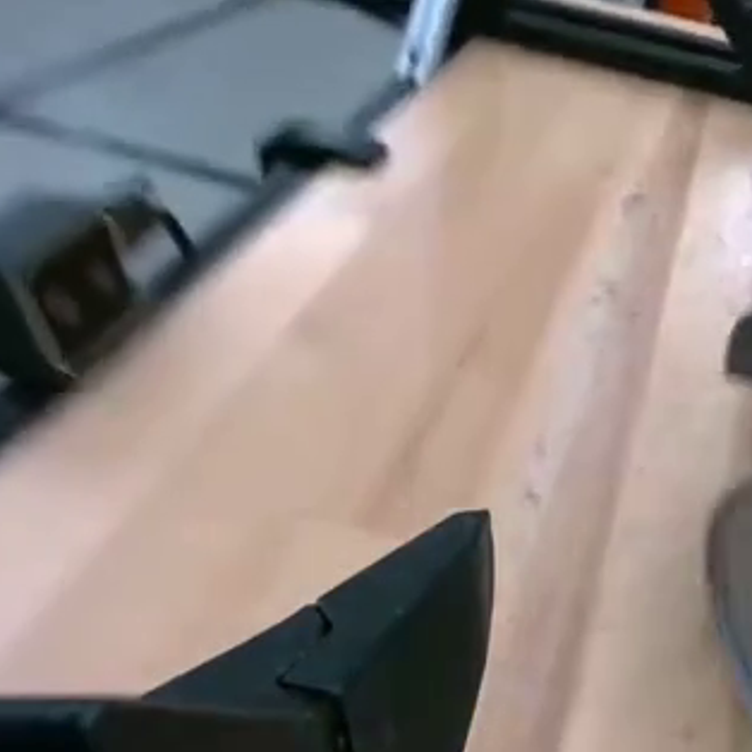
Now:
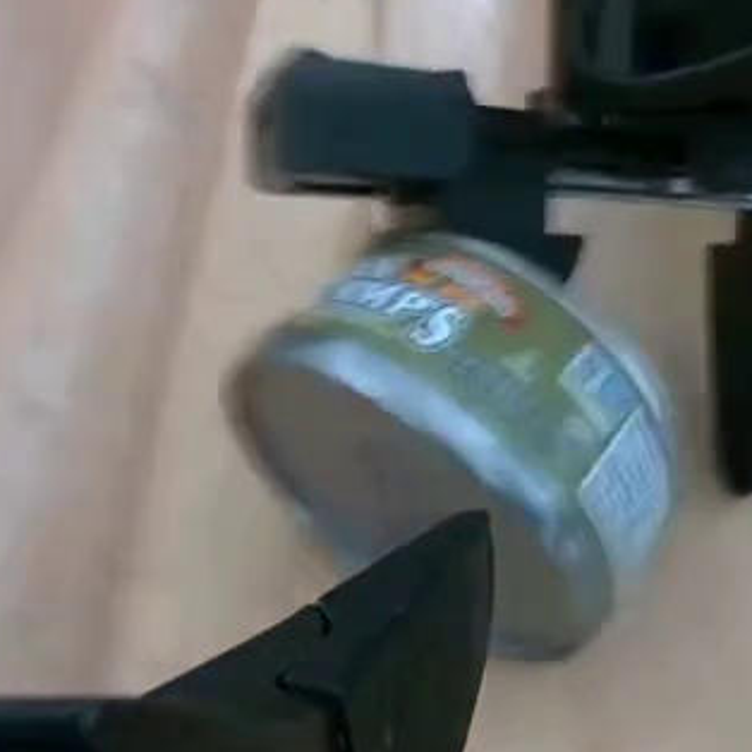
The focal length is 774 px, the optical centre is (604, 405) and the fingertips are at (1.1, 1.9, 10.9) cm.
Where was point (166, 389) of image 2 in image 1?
[617, 495]
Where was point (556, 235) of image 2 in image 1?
out of view
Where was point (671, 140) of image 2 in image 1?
out of view
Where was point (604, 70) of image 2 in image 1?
out of view
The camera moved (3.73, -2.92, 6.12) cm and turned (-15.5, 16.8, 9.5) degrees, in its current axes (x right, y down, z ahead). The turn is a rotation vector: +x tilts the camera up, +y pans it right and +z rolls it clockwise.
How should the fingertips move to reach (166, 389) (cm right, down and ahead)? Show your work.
Same point in image 1: (617, 495)
Lens distortion: small
With the camera's turn undone = (617, 495) rotated by (15.5, -16.8, -9.5) degrees = (381, 299)
Disparity in x = 381 − 166 = 215 px
Pixels from centre = 381 − 604 = -223 px
Depth = (focal length × move right − pixels from centre × move ahead) ÷ disparity = (774 × 3.73 − (-223) × 6.12) ÷ 215 = (2887.02 − (-1364.76)) ÷ 215 = 4251.78 ÷ 215 = 19.8 cm
Right of the camera = (x − centre x) × depth ÷ focal length = (166 − 604) × 19.8 ÷ 774 = -11.2 cm
Down from the camera = (y − centre y) × depth ÷ focal length = (389 − 405) × 19.8 ÷ 774 = -0.4 cm
Offset = (right, down, depth) − fingertips = (-11.2, -0.4, 19.8) − (1.1, 1.9, 10.9) = (-12.3, -2.3, 8.9) cm
Between the fingers? no
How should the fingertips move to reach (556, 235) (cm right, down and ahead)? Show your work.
Same point in image 1: out of view, so can't triangulate
Estimated depth ≈ 15.4 cm
Right of the camera = (x − centre x) × depth ÷ focal length = (556 − 604) × 15.4 ÷ 774 = -1.0 cm
Down from the camera = (y − centre y) × depth ÷ focal length = (235 − 405) × 15.4 ÷ 774 = -3.4 cm
Offset = (right, down, depth) − fingertips = (-1.0, -3.4, 15.4) − (1.1, 1.9, 10.9) = (-2.1, -5.3, 4.5) cm
Between the fingers? no
